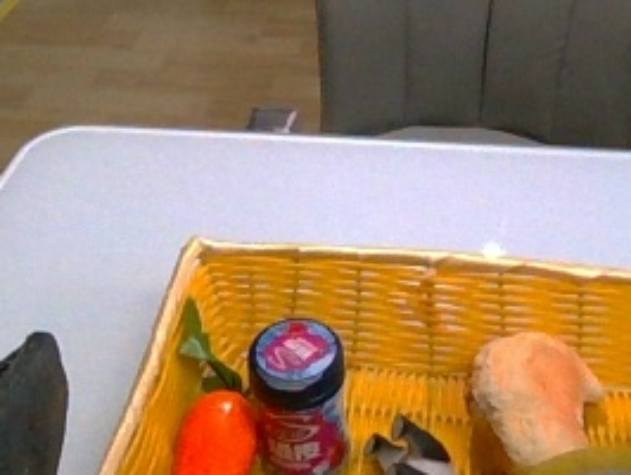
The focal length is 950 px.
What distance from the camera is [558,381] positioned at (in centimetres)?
49.4

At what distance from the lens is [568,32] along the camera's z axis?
1018 mm

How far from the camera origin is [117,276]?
67.0 cm

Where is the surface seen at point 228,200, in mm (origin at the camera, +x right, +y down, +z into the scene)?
(-68, -30, 750)

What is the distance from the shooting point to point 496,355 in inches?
19.77

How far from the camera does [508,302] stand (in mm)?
545

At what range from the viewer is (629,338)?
0.544 m

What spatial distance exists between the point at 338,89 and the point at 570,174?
36.1 centimetres

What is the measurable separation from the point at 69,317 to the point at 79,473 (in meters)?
0.143

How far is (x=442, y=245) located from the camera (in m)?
0.690

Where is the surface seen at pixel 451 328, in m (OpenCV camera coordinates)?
(0.080, 0.052, 0.552)

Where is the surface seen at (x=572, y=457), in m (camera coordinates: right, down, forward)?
(0.121, 0.102, 0.447)

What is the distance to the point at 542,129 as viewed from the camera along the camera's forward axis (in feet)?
3.541

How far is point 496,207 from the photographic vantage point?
740mm
